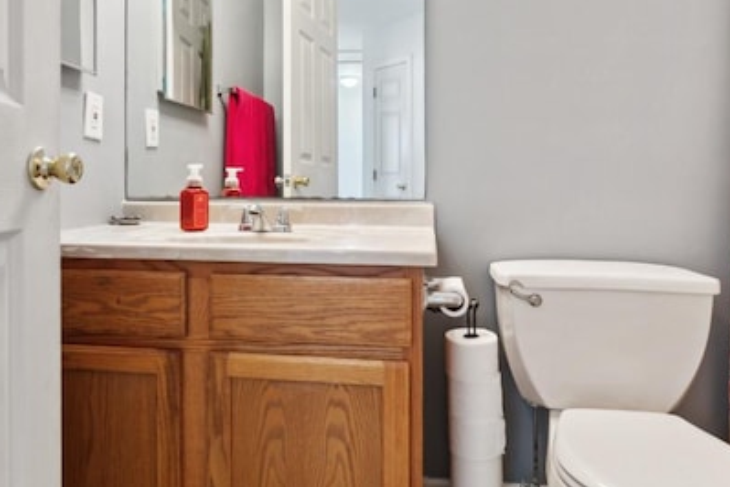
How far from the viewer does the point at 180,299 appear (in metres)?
1.15

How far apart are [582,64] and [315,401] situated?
1.16 meters

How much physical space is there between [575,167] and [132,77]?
1.33 metres

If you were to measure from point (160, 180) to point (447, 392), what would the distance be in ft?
3.47

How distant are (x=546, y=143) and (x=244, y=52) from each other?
92 cm

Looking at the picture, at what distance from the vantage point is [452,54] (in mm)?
1595

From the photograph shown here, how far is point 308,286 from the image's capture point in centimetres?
111

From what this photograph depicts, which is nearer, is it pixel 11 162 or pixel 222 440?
pixel 11 162

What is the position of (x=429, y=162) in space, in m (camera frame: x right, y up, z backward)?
(0.18, 0.24, -1.63)

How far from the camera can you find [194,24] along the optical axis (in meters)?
1.67

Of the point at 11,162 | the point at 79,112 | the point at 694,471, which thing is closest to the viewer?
the point at 11,162

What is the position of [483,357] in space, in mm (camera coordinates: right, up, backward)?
(291, -278, -1413)

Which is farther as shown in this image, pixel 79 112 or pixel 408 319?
pixel 79 112

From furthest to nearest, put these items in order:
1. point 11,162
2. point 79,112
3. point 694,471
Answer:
point 79,112 → point 694,471 → point 11,162

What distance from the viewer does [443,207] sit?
163 cm

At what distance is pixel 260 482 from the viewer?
116 centimetres

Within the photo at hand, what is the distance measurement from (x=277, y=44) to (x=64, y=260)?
852 mm

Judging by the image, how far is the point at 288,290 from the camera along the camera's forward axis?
3.67 ft

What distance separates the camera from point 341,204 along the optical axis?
1.63 m

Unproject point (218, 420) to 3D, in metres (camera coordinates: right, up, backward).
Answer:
(-0.30, -0.35, -1.15)

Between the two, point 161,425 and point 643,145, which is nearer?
point 161,425

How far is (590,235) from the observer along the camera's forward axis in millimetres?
1594

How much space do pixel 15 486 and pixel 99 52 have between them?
3.94 feet
